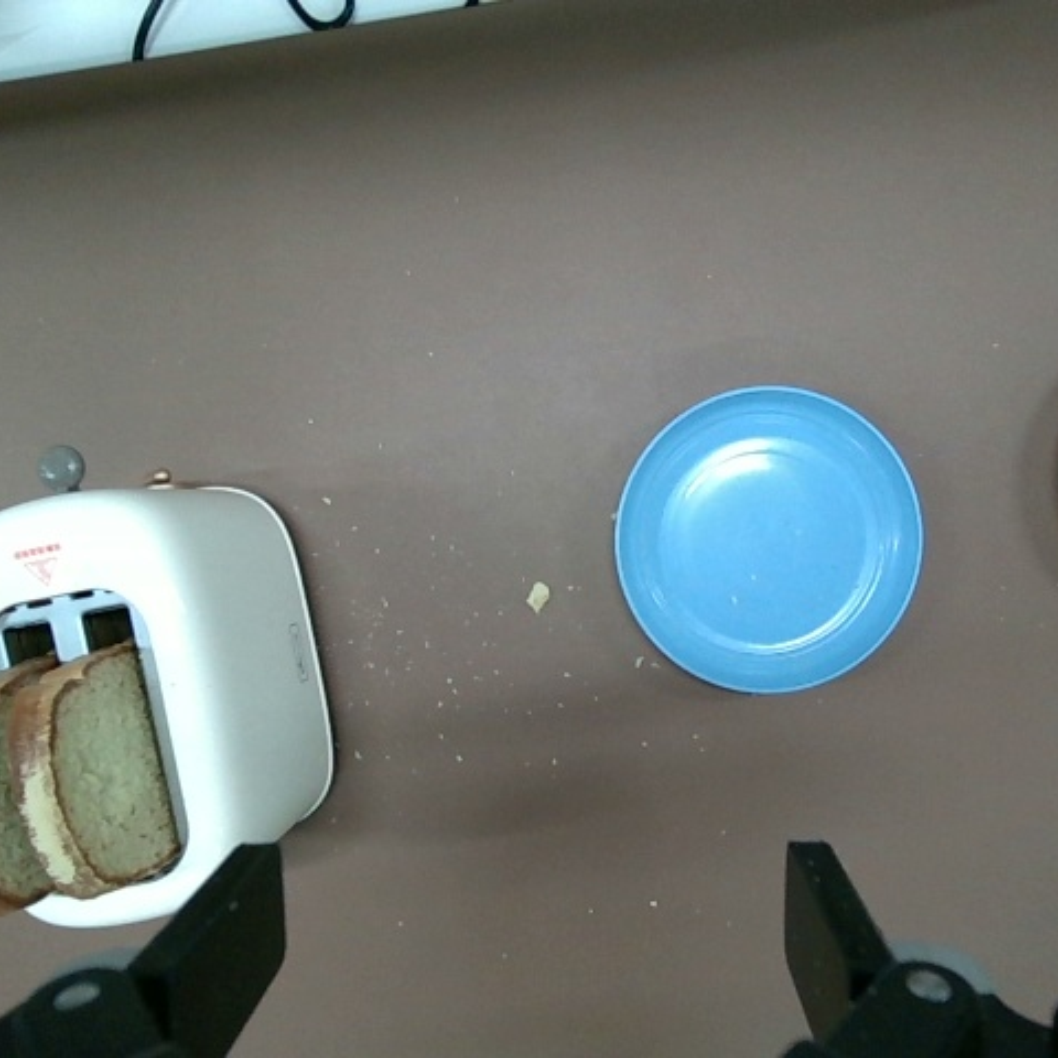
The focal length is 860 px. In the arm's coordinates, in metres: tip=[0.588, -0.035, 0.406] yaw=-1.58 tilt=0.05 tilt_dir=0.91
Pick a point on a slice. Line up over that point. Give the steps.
Slice: at (87, 765)
Going straight down, the gripper lands at: (600, 593)
Offset right in the picture ≈ -0.227 m
Offset up in the picture ≈ -0.048 m
Picture right, in the arm's axes = (cos(yaw), sin(yaw)) = (cos(-1.58), sin(-1.58)) = (-0.009, -1.000)
Picture up, in the arm's axes = (-sin(yaw), cos(yaw)) = (1.000, -0.009)
Move = offset right × picture right + offset up × picture up = -0.227 × (-0.009, -1.000) + (-0.048) × (1.000, -0.009) = (-0.046, 0.227) m
Goal = tip + move = (0.588, -0.035) + (-0.046, 0.227) = (0.542, 0.192) m
Distance to move = √((-0.046)² + 0.227²) = 0.232 m
Already lined up (within 0.02 m)? 0.232 ≥ 0.02, so no
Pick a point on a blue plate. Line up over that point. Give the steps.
Blue plate: at (768, 538)
Going straight down, the gripper lands at: (600, 593)
Offset right in the picture ≈ 0.113 m
Offset up in the picture ≈ 0.035 m
Picture right, in the arm's axes = (cos(yaw), sin(yaw)) = (cos(-1.58), sin(-1.58)) = (-0.009, -1.000)
Picture up, in the arm's axes = (-sin(yaw), cos(yaw)) = (1.000, -0.009)
Move = offset right × picture right + offset up × picture up = 0.113 × (-0.009, -1.000) + 0.035 × (1.000, -0.009) = (0.034, -0.113) m
Goal = tip + move = (0.588, -0.035) + (0.034, -0.113) = (0.622, -0.148) m
Distance to move = √(0.034² + (-0.113)²) = 0.118 m
Already lined up (within 0.02 m)? 0.118 ≥ 0.02, so no
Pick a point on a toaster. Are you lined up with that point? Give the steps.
Toaster: at (179, 571)
Going straight down, the gripper lands at: (600, 593)
Offset right in the picture ≈ -0.208 m
Offset up in the picture ≈ 0.034 m
Picture right, in the arm's axes = (cos(yaw), sin(yaw)) = (cos(-1.58), sin(-1.58)) = (-0.009, -1.000)
Picture up, in the arm's axes = (-sin(yaw), cos(yaw)) = (1.000, -0.009)
Move = offset right × picture right + offset up × picture up = -0.208 × (-0.009, -1.000) + 0.034 × (1.000, -0.009) = (0.036, 0.208) m
Goal = tip + move = (0.588, -0.035) + (0.036, 0.208) = (0.624, 0.173) m
Distance to move = √(0.036² + 0.208²) = 0.211 m
Lined up (within 0.02 m)? 0.211 ≥ 0.02, so no
